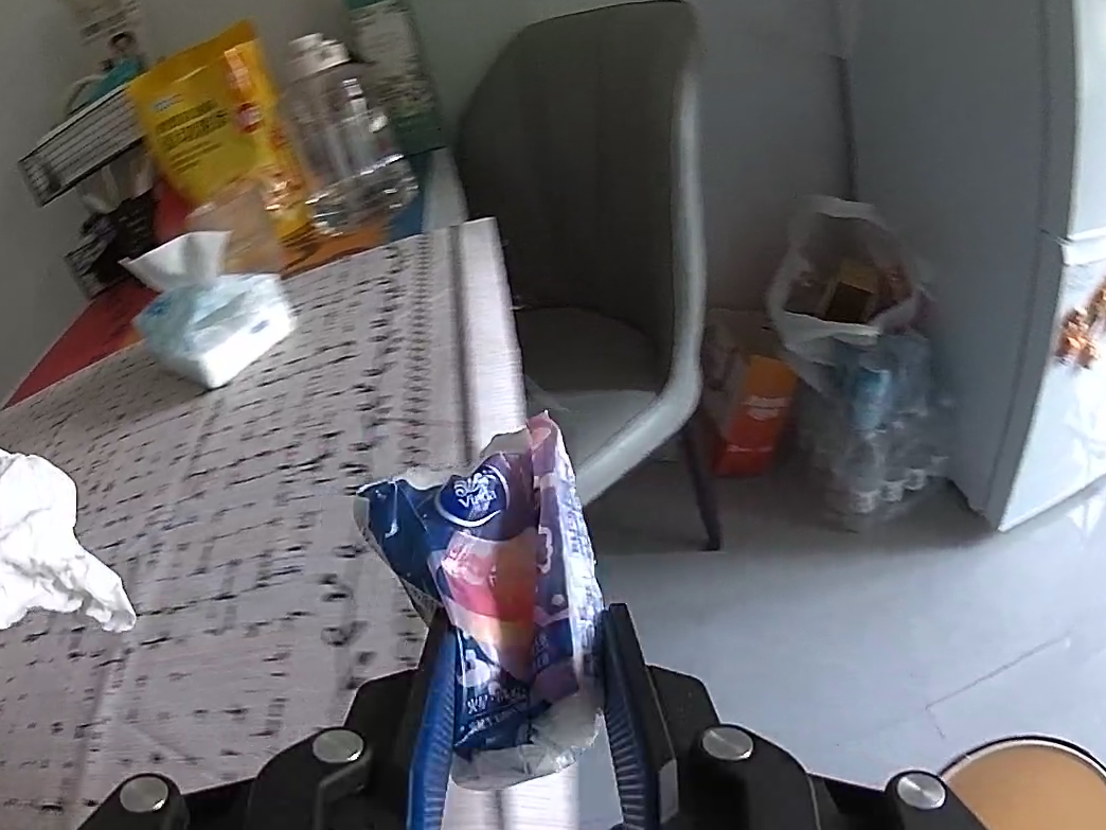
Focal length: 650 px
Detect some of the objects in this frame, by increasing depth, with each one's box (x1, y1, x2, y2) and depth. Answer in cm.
- white tissue pack: [124, 231, 295, 389]; 43.9 cm
- yellow snack bag: [128, 21, 311, 241]; 64.2 cm
- clear plastic bottle: [280, 33, 417, 234]; 64.4 cm
- gray chair: [457, 1, 720, 549]; 84.4 cm
- clear plastic bottle: [925, 395, 955, 481]; 96.6 cm
- white plastic bag: [766, 197, 922, 385]; 102.2 cm
- clear plastic bottle: [826, 354, 894, 531]; 102.6 cm
- orange cardboard box: [701, 310, 798, 476]; 111.8 cm

